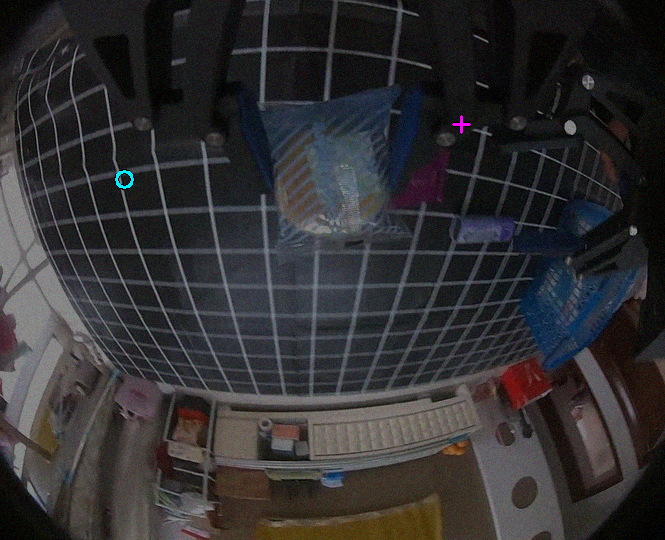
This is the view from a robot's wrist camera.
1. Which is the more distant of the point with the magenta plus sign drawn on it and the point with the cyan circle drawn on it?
The point with the cyan circle drawn on it
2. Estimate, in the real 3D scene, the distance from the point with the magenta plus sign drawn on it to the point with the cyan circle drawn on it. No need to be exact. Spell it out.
Three hundred three millimetres
